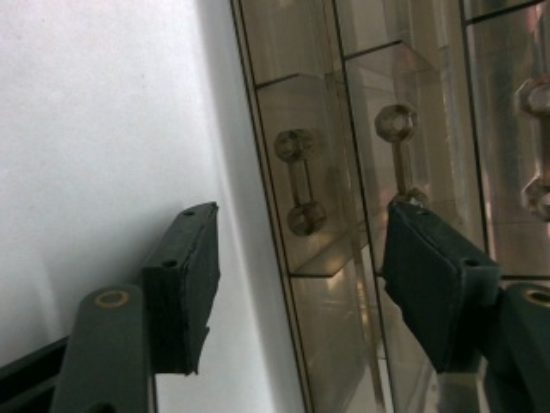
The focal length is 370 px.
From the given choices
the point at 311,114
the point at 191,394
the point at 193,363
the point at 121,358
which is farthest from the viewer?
the point at 311,114

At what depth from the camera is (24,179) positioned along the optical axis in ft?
0.232

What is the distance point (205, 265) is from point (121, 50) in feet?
0.188

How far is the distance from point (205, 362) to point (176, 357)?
45mm

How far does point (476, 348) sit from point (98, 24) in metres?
0.105

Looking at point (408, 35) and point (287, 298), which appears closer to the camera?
point (408, 35)

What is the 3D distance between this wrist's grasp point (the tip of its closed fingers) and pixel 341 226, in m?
0.022

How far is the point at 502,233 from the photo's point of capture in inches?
4.07

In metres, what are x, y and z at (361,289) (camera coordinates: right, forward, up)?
(0.030, 0.129, -0.029)

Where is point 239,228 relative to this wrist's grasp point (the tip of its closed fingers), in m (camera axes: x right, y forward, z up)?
(-0.019, 0.013, -0.001)

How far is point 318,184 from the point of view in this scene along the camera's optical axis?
12.9 centimetres

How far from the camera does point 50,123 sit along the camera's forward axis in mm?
76

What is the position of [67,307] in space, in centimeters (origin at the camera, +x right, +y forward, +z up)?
(-4.2, 7.6, -2.1)

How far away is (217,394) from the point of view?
110 millimetres

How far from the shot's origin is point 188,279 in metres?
0.064

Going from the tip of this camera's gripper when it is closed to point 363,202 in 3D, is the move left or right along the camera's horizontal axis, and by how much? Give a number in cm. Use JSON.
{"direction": "right", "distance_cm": 2.1}

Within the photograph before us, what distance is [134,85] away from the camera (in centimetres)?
9.4

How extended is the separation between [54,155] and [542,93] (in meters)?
0.114

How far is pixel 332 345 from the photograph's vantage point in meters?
0.140

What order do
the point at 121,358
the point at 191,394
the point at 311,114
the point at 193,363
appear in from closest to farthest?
the point at 121,358 < the point at 193,363 < the point at 191,394 < the point at 311,114

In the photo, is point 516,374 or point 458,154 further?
point 458,154

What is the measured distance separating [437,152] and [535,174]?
24mm

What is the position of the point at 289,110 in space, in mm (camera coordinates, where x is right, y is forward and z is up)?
(5, 128, 33)

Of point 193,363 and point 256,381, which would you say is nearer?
point 193,363

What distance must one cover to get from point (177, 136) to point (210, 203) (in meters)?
0.022

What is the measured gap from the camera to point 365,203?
12.2 centimetres

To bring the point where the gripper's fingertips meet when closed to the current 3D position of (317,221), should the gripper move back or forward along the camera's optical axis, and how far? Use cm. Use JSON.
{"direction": "forward", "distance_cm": 1.9}
